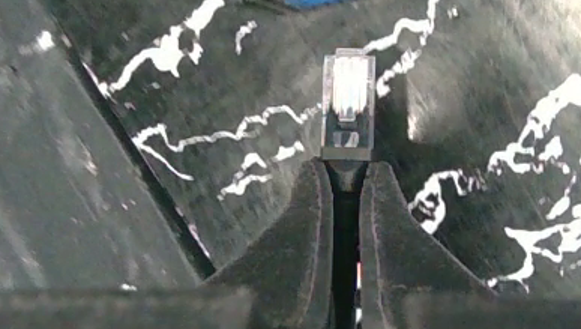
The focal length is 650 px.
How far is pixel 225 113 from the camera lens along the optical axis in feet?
0.581

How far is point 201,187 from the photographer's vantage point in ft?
0.599

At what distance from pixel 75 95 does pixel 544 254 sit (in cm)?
13.6

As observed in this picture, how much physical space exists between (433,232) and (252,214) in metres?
0.048

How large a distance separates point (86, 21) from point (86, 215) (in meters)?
0.056

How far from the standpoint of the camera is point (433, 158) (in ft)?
0.524

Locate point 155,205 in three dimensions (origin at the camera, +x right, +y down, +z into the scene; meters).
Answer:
(-0.037, 0.011, 0.191)

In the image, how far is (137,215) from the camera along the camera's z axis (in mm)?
193

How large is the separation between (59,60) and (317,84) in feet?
0.263

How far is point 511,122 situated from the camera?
0.152m

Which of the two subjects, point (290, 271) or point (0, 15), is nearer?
point (290, 271)

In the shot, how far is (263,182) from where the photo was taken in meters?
0.176

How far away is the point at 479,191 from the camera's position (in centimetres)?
15.7

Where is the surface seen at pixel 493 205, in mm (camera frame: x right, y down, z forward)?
(50, 10, 157)

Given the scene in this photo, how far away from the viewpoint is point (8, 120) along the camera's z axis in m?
0.204

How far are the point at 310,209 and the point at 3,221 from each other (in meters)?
0.130

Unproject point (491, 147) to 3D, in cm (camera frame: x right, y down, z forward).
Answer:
(4.9, -0.4, 15.5)

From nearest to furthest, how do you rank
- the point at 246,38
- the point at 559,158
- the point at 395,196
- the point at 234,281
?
the point at 234,281 < the point at 395,196 < the point at 559,158 < the point at 246,38

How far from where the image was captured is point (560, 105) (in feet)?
0.485

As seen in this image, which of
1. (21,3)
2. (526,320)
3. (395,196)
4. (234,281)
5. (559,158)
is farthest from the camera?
(21,3)

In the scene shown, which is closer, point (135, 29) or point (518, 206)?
point (518, 206)

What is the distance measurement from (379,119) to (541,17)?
47 millimetres

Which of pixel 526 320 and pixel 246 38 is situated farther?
pixel 246 38
